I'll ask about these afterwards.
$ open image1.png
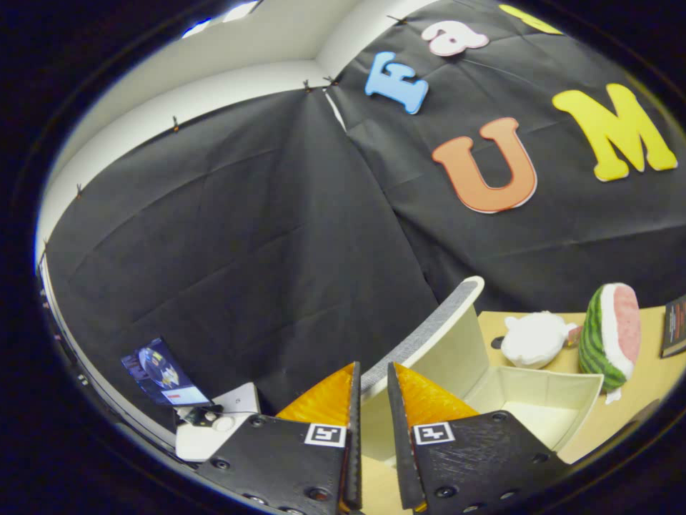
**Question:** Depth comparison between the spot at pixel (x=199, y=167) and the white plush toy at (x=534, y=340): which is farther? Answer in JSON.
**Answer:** {"answer": "spot at pixel (x=199, y=167)"}

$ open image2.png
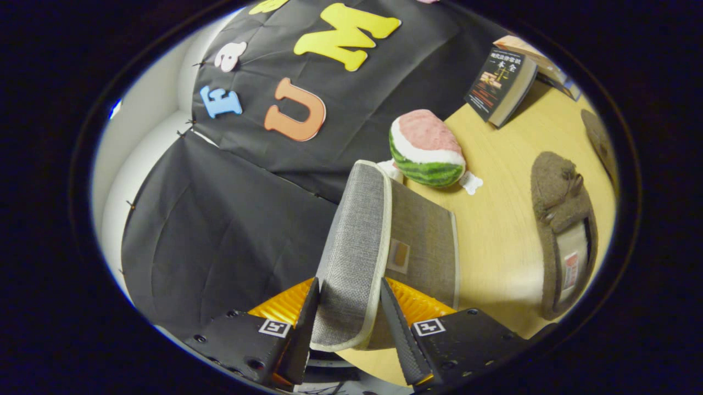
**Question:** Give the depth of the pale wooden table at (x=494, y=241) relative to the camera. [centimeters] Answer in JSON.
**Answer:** {"answer_cm": 20.1}

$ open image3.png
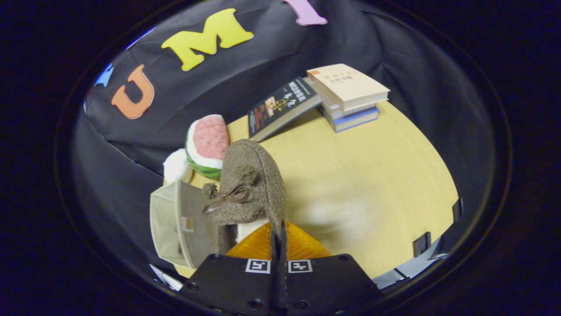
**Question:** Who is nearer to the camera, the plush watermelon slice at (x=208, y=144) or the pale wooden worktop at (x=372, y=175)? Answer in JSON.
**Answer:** {"answer": "pale wooden worktop"}

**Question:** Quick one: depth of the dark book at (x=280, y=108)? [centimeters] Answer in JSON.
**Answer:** {"answer_cm": 41.4}

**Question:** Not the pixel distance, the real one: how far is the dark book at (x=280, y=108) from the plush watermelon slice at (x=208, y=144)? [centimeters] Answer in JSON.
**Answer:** {"answer_cm": 26.2}

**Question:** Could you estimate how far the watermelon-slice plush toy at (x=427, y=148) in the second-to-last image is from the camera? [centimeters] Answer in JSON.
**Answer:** {"answer_cm": 29.8}

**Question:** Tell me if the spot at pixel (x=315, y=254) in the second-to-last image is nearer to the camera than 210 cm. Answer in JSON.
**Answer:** {"answer": true}

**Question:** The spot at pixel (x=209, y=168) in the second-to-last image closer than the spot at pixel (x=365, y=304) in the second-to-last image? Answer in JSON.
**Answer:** {"answer": false}

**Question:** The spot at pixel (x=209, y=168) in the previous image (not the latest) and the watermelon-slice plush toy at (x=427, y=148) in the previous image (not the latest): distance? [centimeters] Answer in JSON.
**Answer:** {"answer_cm": 125.6}

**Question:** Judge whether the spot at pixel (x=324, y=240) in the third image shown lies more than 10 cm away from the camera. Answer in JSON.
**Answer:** {"answer": true}

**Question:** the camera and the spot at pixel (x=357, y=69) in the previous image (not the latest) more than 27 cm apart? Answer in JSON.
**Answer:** {"answer": true}

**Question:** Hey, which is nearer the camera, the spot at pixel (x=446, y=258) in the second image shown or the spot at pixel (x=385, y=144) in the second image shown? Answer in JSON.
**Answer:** {"answer": "spot at pixel (x=446, y=258) in the second image shown"}

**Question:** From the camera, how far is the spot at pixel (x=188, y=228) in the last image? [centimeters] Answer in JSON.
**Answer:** {"answer_cm": 22.7}

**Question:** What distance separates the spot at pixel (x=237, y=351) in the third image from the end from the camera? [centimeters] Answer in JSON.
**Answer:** {"answer_cm": 77.1}

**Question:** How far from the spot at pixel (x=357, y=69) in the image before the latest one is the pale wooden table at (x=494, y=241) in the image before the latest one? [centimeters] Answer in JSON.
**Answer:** {"answer_cm": 70.4}

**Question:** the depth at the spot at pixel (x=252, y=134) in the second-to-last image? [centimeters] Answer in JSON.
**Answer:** {"answer_cm": 84.4}

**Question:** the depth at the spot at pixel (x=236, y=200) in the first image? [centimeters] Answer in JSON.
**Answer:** {"answer_cm": 83.3}

